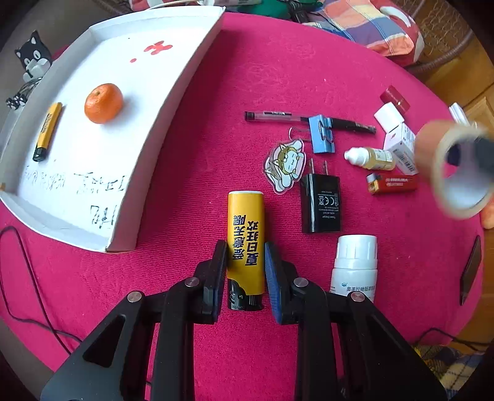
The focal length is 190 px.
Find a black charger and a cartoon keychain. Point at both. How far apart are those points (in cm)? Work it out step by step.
Black charger: at (321, 204), depth ≈ 12.4 cm
Cartoon keychain: at (284, 165), depth ≈ 13.3 cm
Offset across the image ≈ 3.7 cm
Depth offset = 13.3 - 12.4 = 0.9 cm
Straight-line distance = √(offset across the image² + depth offset²) = √(3.7² + 0.9²) = 3.8 cm
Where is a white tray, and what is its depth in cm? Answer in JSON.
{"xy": [173, 102], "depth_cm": 12.9}
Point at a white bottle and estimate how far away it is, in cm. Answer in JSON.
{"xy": [355, 265], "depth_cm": 10.7}
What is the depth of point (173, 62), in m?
0.161
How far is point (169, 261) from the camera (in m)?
0.124
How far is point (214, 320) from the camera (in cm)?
6.4
